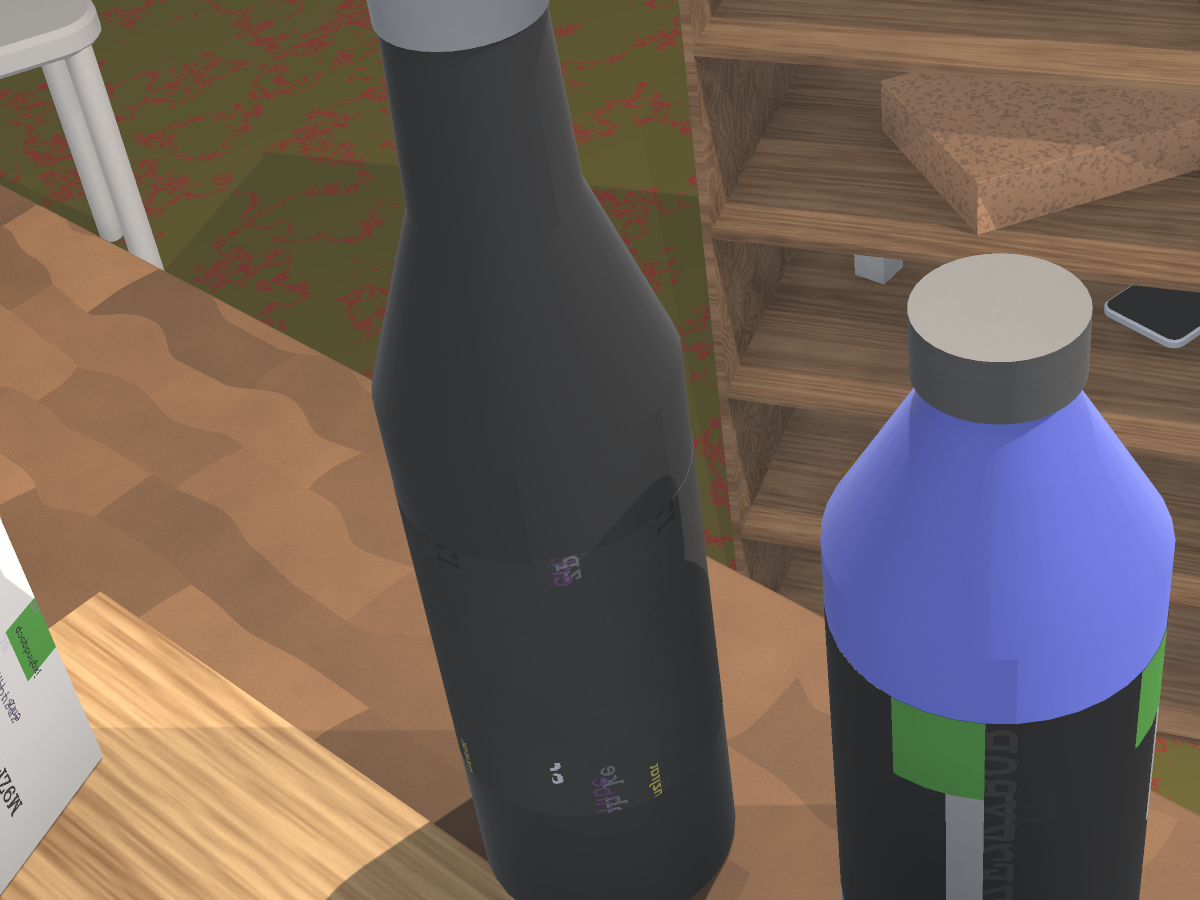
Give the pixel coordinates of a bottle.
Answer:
(995, 610)

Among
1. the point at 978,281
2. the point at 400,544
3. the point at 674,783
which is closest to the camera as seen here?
the point at 978,281

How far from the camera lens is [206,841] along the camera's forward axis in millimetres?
467

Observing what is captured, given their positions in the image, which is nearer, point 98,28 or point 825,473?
point 825,473

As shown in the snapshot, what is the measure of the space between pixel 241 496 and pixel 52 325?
0.408ft

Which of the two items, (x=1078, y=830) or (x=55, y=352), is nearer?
(x=1078, y=830)

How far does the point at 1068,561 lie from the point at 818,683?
0.545ft

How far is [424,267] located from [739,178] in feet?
3.735

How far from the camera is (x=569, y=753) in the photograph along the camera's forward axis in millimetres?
395

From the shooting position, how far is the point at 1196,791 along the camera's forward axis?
60.61 inches

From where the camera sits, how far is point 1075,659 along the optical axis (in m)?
0.329

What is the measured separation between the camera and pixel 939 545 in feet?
1.073

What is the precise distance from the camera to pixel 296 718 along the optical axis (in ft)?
1.628

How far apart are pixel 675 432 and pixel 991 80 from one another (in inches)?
44.88

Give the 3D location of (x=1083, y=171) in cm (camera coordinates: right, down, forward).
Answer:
(34.1, -19.6, 135.8)

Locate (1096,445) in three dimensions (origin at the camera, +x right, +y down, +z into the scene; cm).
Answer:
(8.4, -0.1, 32.7)

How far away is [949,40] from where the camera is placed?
4.185 feet

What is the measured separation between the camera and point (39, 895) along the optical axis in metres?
0.460
